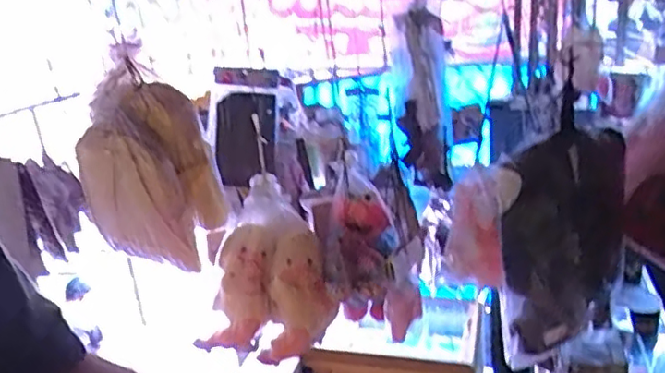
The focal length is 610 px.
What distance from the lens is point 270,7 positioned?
2.816 m

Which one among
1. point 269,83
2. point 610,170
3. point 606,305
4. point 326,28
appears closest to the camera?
point 610,170

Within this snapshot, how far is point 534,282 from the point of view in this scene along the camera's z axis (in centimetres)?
118.4

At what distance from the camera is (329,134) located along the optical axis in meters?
2.427

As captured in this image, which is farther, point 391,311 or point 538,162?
point 391,311

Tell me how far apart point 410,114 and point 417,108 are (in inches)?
2.10

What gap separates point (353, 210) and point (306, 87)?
1.452 meters

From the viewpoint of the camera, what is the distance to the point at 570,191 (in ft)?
3.642

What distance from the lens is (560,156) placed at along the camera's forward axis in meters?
1.085

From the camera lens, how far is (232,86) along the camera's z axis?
1926 millimetres

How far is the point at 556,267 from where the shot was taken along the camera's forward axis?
1147 mm

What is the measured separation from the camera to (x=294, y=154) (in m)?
1.974

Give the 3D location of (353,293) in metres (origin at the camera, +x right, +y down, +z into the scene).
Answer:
(0.047, 0.240, 1.381)

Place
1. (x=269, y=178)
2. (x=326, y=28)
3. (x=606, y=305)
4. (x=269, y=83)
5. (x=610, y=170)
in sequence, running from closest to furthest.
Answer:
(x=610, y=170), (x=606, y=305), (x=269, y=178), (x=269, y=83), (x=326, y=28)

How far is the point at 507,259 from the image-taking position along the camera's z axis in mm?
1217

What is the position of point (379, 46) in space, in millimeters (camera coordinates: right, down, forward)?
(170, -510, 2235)

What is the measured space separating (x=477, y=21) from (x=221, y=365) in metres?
1.682

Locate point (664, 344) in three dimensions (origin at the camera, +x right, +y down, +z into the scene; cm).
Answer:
(126.4, 60.3, 233.3)

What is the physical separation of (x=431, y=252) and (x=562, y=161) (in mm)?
964

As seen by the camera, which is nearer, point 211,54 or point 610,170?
point 610,170

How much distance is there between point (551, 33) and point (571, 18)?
0.115 meters

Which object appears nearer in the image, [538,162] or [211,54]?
[538,162]

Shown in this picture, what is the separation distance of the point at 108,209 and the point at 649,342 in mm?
1880
